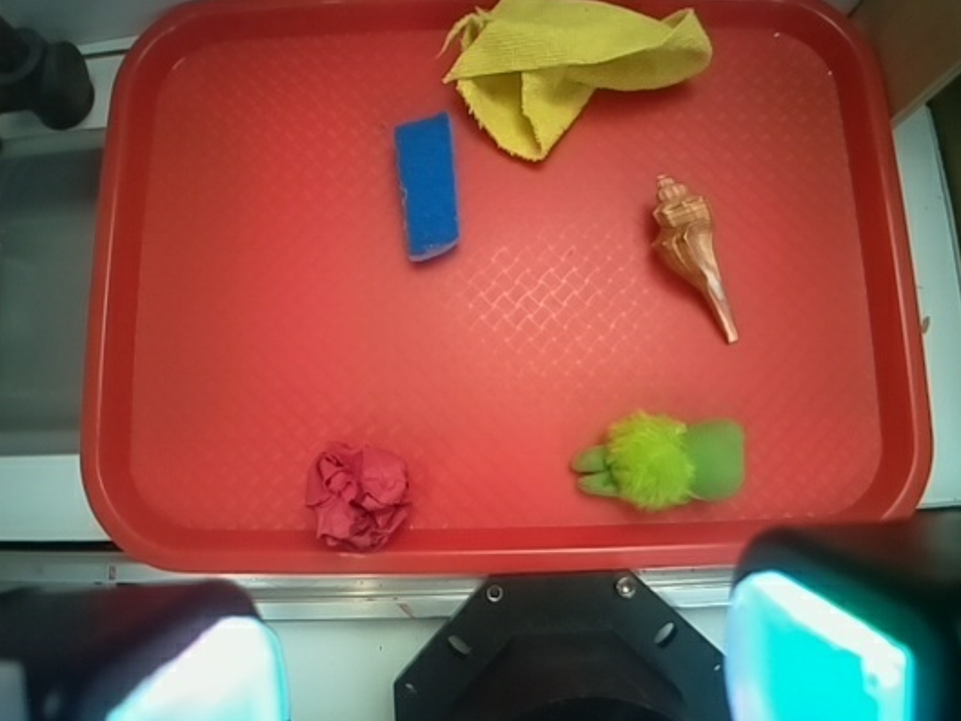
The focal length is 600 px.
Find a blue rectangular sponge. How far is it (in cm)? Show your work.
Pixel: (427, 187)
Endpoints: (422, 118), (434, 256)
Apparent size = √((434 − 422)² + (256 − 118)²) = 139 px
Actual size ≈ 6.8 cm
Depth = focal length × actual size / apparent size = 600 × 6.8 / 139 = 29.4 cm
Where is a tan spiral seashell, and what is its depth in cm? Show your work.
Pixel: (693, 255)
Endpoints: (667, 266), (715, 255)
Apparent size = √((715 − 667)² + (266 − 255)²) = 49 px
Actual size ≈ 2.2 cm
Depth = focal length × actual size / apparent size = 600 × 2.2 / 49 = 26.9 cm
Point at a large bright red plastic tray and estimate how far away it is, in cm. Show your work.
Pixel: (231, 40)
Endpoints: (92, 285), (911, 270)
Apparent size = √((911 − 92)² + (285 − 270)²) = 819 px
Actual size ≈ 40.7 cm
Depth = focal length × actual size / apparent size = 600 × 40.7 / 819 = 29.8 cm
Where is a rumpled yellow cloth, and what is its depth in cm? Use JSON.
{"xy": [567, 62], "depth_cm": 27.8}
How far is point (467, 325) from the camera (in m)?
0.294
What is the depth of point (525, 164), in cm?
30.4
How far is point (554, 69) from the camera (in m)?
0.286
